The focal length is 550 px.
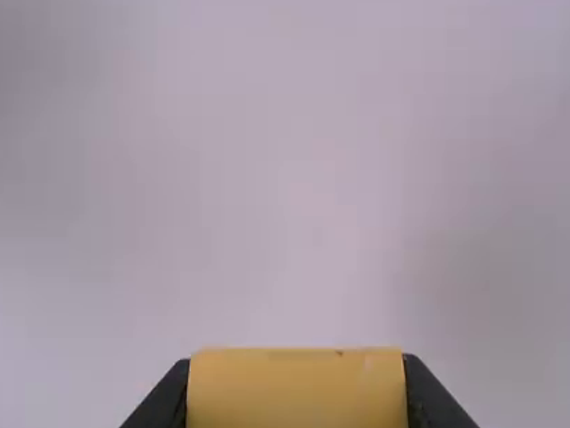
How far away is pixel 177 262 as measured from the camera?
24.4 centimetres

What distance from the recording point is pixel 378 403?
0.267 feet

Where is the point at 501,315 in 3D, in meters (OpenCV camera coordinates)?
(0.077, 0.036, 0.192)

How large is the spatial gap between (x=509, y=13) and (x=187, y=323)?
0.593ft

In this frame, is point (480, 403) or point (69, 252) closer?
point (480, 403)

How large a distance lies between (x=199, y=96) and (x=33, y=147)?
0.10m

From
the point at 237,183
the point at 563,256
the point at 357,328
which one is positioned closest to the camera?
the point at 563,256

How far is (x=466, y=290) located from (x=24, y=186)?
0.727 feet

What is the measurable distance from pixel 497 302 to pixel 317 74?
11.2cm

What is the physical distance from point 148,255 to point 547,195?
6.61 inches

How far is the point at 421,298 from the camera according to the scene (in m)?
0.20

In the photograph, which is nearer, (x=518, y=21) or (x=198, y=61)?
(x=518, y=21)

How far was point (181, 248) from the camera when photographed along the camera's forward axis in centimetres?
24.3

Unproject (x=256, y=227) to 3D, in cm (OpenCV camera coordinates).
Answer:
(-1.2, 0.6, 23.0)

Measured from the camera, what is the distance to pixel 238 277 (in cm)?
23.2

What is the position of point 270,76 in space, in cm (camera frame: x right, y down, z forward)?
(-0.6, -5.8, 22.9)

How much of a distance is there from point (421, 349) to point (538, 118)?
9.4 centimetres

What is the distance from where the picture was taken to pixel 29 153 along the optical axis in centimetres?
28.0

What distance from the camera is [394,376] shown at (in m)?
0.08

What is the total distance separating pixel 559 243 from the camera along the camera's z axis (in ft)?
0.61

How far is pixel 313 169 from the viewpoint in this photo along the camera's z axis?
0.724ft

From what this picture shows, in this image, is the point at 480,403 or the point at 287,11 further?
the point at 287,11

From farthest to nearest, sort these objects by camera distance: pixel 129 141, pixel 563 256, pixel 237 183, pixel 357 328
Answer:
pixel 129 141
pixel 237 183
pixel 357 328
pixel 563 256
